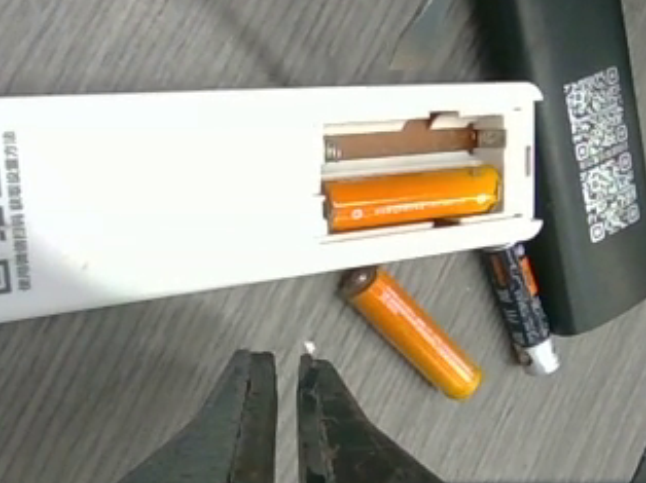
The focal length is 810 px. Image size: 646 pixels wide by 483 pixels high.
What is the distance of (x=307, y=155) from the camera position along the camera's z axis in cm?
15.1

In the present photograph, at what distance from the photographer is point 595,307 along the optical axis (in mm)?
206

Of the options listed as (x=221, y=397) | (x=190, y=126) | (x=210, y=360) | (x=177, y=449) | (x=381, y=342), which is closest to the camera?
(x=177, y=449)

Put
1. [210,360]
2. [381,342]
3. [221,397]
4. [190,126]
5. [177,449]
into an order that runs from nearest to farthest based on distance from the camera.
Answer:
[177,449] → [221,397] → [190,126] → [210,360] → [381,342]

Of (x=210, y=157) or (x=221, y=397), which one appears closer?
(x=221, y=397)

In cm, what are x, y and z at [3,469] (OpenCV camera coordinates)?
(-6.0, 4.3, 14.7)

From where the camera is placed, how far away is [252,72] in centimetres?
16.5

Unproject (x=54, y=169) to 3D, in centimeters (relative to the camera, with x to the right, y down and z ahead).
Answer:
(-4.2, -1.1, 12.6)

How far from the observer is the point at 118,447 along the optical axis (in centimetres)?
15.8

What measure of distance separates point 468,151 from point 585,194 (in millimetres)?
41

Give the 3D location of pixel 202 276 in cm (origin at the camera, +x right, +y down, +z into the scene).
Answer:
(-2.1, 0.6, 14.2)

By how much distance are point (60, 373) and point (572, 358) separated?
14.1 centimetres

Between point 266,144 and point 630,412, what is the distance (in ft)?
0.515

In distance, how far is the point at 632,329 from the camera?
0.239 m

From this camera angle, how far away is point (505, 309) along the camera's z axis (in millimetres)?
204

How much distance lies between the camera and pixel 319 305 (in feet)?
0.590

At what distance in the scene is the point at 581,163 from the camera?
0.197 m

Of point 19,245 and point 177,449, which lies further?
point 19,245

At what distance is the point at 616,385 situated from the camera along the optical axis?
0.779 feet

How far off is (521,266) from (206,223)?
0.295 feet

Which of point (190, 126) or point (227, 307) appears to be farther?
point (227, 307)

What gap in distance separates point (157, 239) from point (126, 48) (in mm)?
40

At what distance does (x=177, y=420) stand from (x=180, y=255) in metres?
0.043
